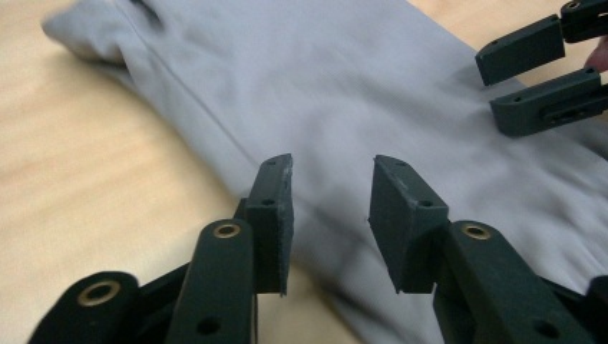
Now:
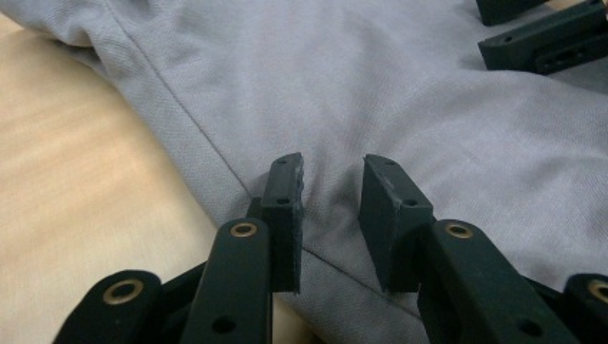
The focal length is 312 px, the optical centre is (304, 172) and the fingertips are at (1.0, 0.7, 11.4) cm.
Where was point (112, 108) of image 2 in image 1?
[135, 115]
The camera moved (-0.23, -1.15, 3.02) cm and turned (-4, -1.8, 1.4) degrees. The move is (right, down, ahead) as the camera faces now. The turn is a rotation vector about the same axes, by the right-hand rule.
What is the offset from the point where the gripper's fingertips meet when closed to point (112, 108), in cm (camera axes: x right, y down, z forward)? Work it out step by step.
Match in image 1: (135, 115)
Lens distortion: small
With the camera's turn undone = (135, 115) rotated by (4, 1.8, -1.4) degrees = (144, 97)
Shift in x = 144 - 112 = 32 px
Pixels from centre = 144 - 304 = -160 px
Depth = (focal length * move right - pixels from centre * move ahead) / shift = (312 * (-0.23) - (-160) * 3.02) / 32 = (-71.76 - (-483.2)) / 32 = 411.44 / 32 = 12.9 cm
Right of the camera = (x - centre x) * depth / focal length = (112 - 304) * 12.9 / 312 = -7.9 cm
Down from the camera = (y - centre y) * depth / focal length = (108 - 172) * 12.9 / 312 = -2.6 cm
Offset = (right, down, depth) - fingertips = (-7.9, -2.6, 12.9) - (1.0, 0.7, 11.4) = (-8.9, -3.3, 1.5) cm
Is that point where the fingertips would close? no
